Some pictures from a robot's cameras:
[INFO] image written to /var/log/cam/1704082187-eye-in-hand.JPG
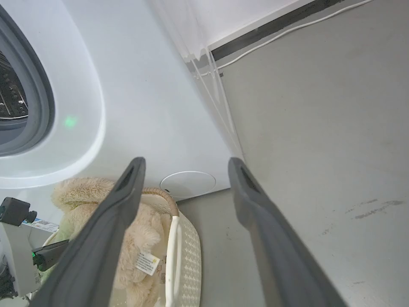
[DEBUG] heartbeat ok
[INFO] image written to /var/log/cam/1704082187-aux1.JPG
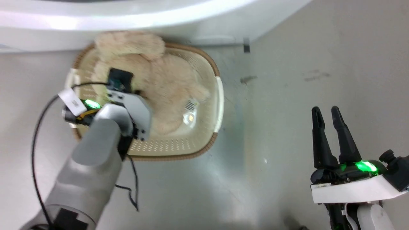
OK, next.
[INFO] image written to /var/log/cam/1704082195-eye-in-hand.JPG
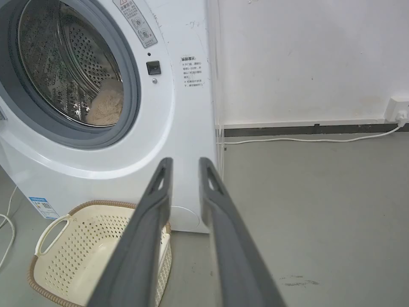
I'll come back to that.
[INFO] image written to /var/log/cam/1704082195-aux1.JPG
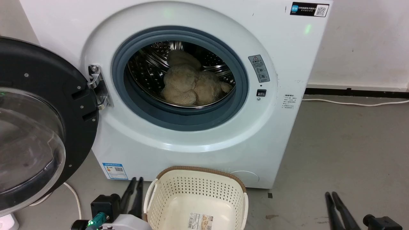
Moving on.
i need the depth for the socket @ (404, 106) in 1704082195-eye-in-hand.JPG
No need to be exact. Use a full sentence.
Looking through the camera, the socket @ (404, 106) in 1704082195-eye-in-hand.JPG is about 843 mm away.
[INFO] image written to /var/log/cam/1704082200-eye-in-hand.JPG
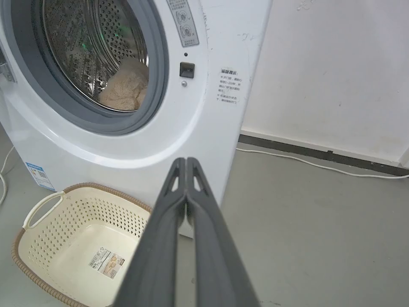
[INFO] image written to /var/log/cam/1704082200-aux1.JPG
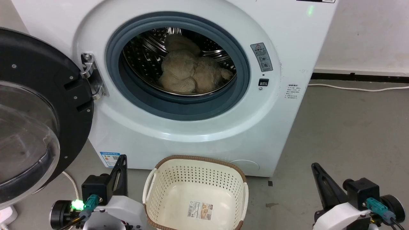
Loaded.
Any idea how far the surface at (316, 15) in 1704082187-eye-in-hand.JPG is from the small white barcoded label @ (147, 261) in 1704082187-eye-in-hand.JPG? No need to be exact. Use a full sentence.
Between the surface at (316, 15) in 1704082187-eye-in-hand.JPG and the small white barcoded label @ (147, 261) in 1704082187-eye-in-hand.JPG, the distance is 839 mm.
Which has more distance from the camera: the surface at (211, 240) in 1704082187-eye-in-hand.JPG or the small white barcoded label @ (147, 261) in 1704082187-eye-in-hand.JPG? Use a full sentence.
Between the small white barcoded label @ (147, 261) in 1704082187-eye-in-hand.JPG and the surface at (211, 240) in 1704082187-eye-in-hand.JPG, the greater distance from the camera belongs to the surface at (211, 240) in 1704082187-eye-in-hand.JPG.
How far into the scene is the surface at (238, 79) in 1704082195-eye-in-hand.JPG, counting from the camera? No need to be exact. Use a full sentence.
The range from the camera to the surface at (238, 79) in 1704082195-eye-in-hand.JPG is 856 mm.
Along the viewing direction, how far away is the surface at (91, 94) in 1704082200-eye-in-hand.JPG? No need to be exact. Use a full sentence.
The estimated depth of the surface at (91, 94) in 1704082200-eye-in-hand.JPG from the camera is 524 mm.
